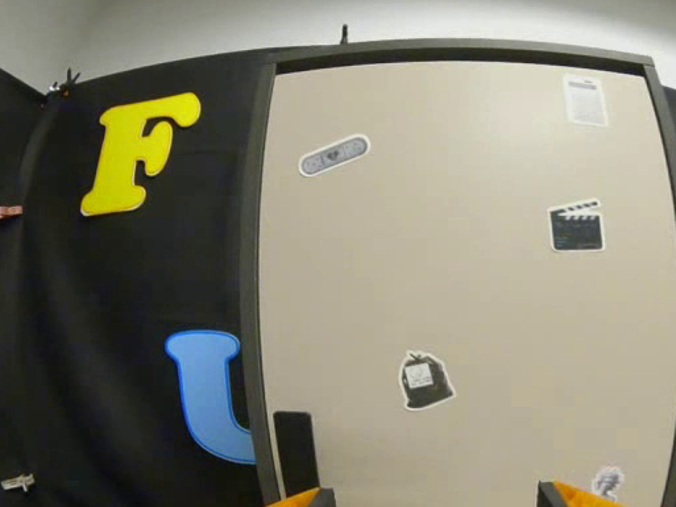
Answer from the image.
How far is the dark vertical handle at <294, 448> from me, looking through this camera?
32.2 centimetres
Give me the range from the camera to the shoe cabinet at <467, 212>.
32.9 centimetres
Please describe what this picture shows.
The picture shows a beige, dark-framed panel bearing several black-and-white stickers, beside a black cloth backdrop with a yellow letter F and a blue letter, with orange-tipped gripper fingers at the bottom edge.
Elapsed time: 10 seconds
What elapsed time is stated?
The stated elapsed time is 10 seconds.
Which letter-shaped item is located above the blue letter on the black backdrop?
The yellow letter F is located above the blue letter.
